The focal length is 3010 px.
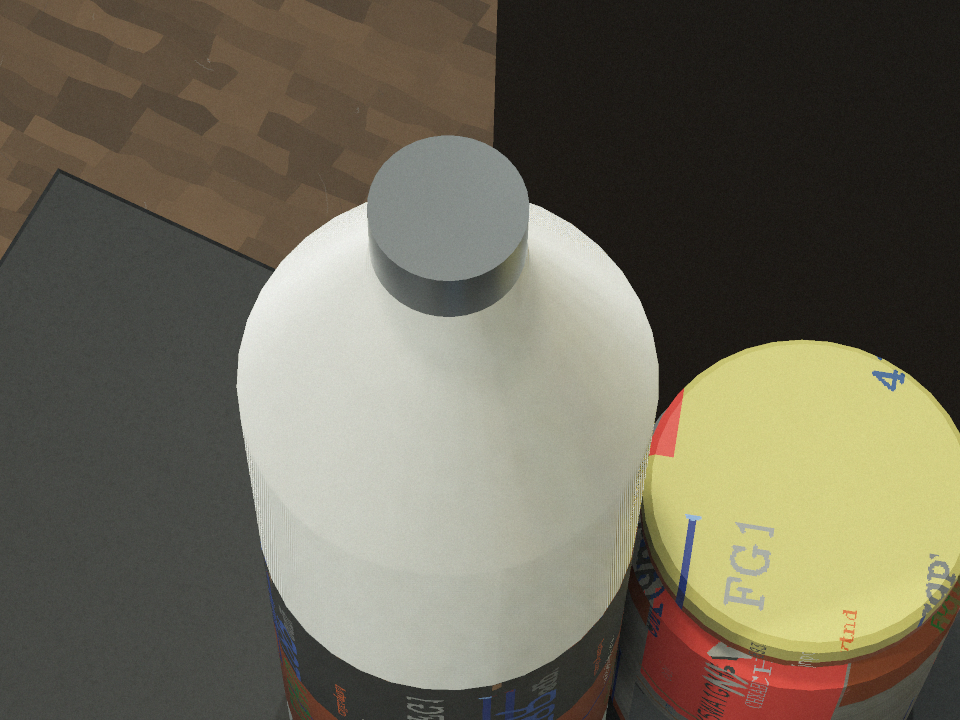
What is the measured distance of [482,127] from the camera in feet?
6.295

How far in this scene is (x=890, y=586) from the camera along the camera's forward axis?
715mm

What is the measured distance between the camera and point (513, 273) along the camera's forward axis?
0.561 m

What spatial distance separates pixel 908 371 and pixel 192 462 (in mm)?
736

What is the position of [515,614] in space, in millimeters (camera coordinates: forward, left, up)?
(640, -8, -54)

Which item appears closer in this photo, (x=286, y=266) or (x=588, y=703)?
(x=286, y=266)

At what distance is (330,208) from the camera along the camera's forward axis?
74.59 inches

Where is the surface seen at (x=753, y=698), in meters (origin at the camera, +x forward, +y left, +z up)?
(0.737, -0.067, -0.083)

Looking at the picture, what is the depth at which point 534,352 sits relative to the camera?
58.3cm

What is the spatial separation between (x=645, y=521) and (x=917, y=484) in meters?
0.066

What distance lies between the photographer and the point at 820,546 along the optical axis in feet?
2.358

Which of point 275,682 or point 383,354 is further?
point 275,682

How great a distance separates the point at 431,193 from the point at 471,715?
0.183 metres

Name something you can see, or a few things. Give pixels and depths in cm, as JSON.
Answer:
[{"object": "jar", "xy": [792, 543], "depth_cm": 71.9}]

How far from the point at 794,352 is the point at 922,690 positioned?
14.8 centimetres

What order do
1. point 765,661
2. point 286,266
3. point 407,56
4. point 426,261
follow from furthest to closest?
point 407,56 > point 765,661 > point 286,266 > point 426,261

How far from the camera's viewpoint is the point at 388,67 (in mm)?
1936

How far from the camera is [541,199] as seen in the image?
156.9 centimetres
